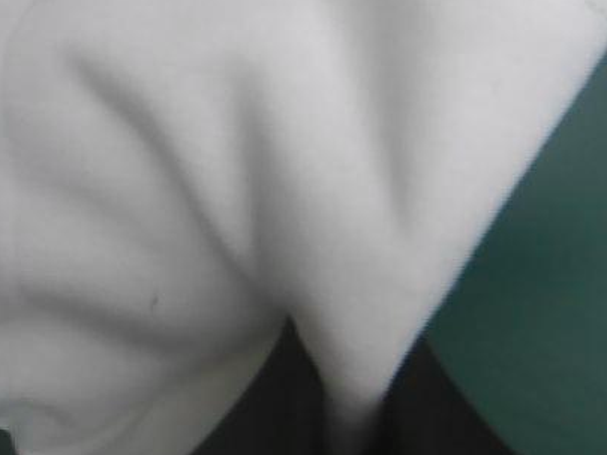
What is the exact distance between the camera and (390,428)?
93 millimetres

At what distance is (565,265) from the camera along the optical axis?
18.4 centimetres

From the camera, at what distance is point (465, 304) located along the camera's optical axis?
0.189 metres

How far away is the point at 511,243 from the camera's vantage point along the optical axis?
0.185m

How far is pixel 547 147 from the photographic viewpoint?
17.9 cm

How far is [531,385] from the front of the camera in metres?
0.191

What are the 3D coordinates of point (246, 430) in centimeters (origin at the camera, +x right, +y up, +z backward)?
(-0.6, -2.3, -8.6)

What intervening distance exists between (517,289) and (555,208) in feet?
0.074

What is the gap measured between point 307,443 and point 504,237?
11.2 cm

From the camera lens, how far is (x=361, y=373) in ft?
0.345

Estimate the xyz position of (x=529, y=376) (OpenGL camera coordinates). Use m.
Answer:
(0.058, -0.038, -0.190)

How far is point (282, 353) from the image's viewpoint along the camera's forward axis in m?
0.104

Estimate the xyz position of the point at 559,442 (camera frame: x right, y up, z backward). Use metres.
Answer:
(0.066, -0.055, -0.193)

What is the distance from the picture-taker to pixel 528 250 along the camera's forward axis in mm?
184

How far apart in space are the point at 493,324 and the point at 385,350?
95mm
